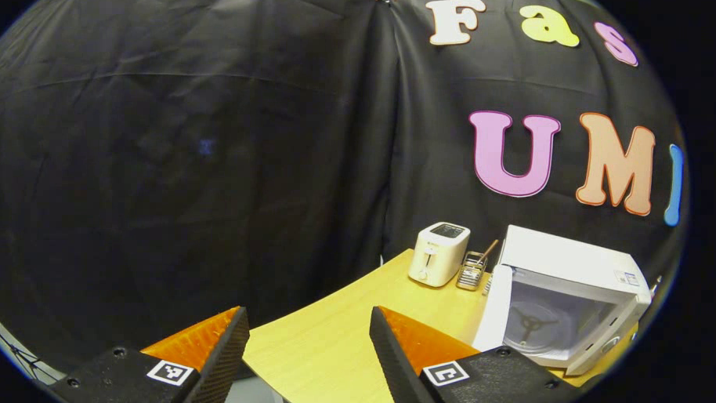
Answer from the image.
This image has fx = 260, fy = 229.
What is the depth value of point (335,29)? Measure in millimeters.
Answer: 678 millimetres
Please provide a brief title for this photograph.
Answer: Kitchen Appliances Before a Dark Curtain
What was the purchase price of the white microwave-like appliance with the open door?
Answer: The photo does not show what that appliance cost, so its price cannot be determined.
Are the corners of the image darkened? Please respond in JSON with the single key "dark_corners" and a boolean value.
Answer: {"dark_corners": true}
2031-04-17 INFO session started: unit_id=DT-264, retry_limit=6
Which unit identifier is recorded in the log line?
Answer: The recorded unit identifier is DT-264.
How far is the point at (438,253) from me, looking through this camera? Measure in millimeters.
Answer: 635 millimetres
